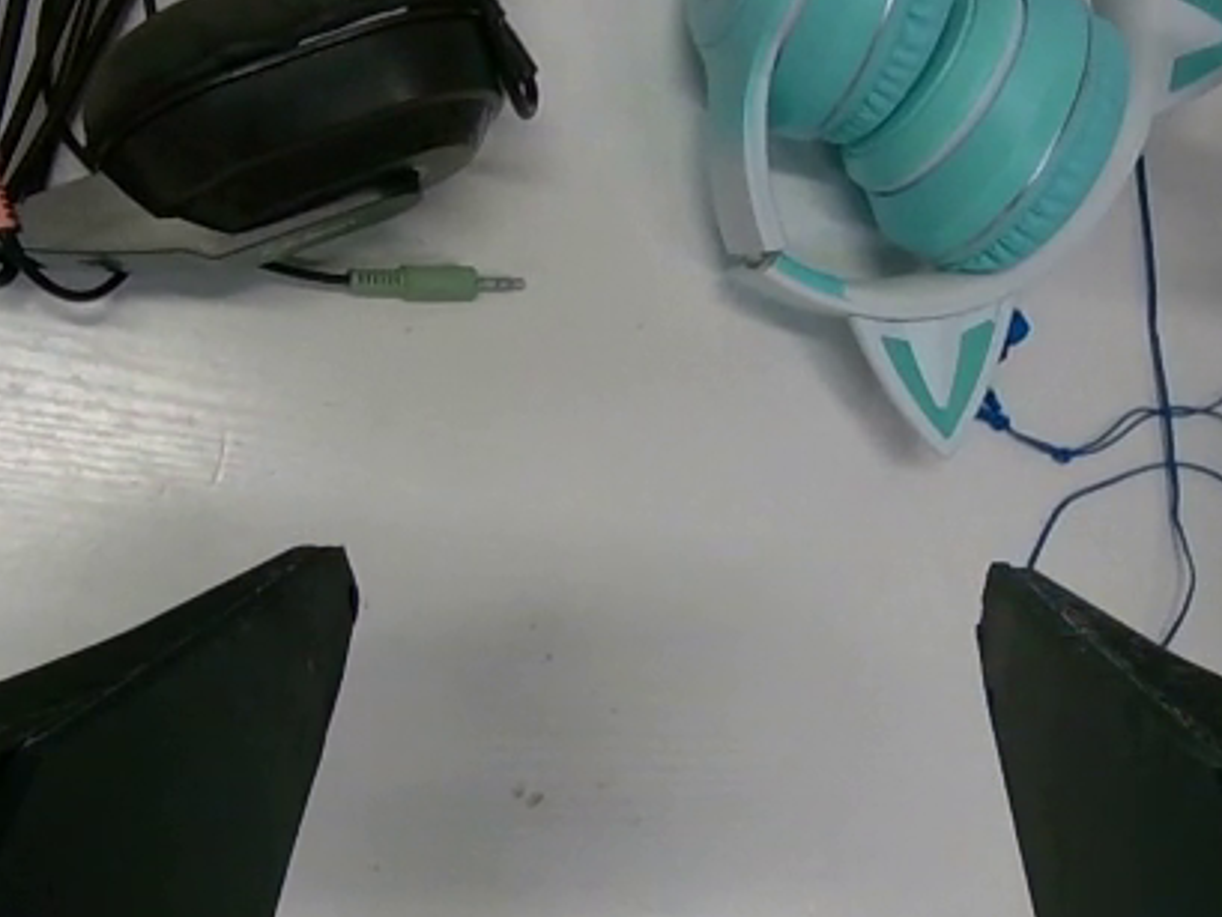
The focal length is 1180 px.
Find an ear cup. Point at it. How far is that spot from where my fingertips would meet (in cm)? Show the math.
Where the fingertips would meet: at (657, 584), depth ≈ 14.9 cm
Ear cup: at (330, 76), depth ≈ 22.8 cm
Forward = object depth - fingertip depth = 22.8 - 14.9 = 7.9 cm
Right of the fingertips ≈ -6.7 cm
Down from the fingertips ≈ -9.0 cm
Distance = √(forward² + right² + down²) = √(7.9² + (-6.7)² + (-9.0)²) = 13.7 cm
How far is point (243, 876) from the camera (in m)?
0.118
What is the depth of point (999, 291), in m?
0.337
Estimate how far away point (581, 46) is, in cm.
32.7
